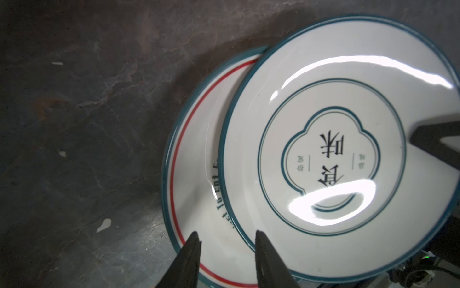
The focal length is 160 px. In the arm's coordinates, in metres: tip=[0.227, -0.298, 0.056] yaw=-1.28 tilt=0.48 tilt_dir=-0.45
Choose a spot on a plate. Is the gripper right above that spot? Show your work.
Plate: pixel (328, 181)
Where the gripper would land: (211, 209)
Gap right in the picture ≈ 0.099 m
Gap up in the picture ≈ 0.016 m
Picture right, in the arm's axes = (cos(yaw), sin(yaw)) = (cos(-1.28), sin(-1.28)) = (0.287, -0.958)
Picture up, in the arm's axes = (-sin(yaw), cos(yaw)) = (0.958, 0.287)
Move = gap right · picture right + gap up · picture up = 0.099 · (0.287, -0.958) + 0.016 · (0.958, 0.287) = (0.044, -0.090) m
Target = tip + move = (0.227, -0.298) + (0.044, -0.090) = (0.271, -0.388) m
Distance to move = √(0.044² + (-0.090)²) = 0.100 m
Lined up (within 0.02 m)? 0.100 ≥ 0.02, so no
